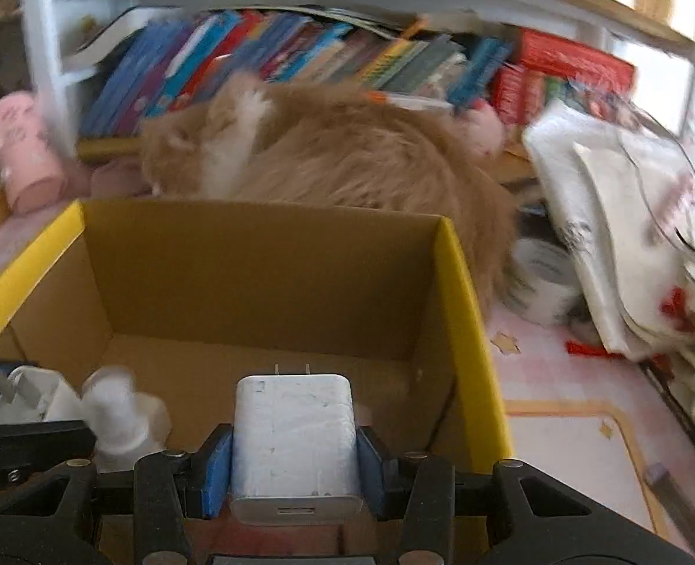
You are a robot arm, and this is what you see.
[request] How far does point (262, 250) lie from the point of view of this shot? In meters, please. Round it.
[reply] approximately 0.26 m
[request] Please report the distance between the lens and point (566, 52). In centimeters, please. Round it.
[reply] approximately 54 cm
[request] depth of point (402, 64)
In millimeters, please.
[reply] approximately 548 mm
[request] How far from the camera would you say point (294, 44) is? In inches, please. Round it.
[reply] approximately 21 in
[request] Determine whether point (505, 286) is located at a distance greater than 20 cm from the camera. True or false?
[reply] true
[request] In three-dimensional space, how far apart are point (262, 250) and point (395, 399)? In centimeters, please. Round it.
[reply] approximately 13 cm
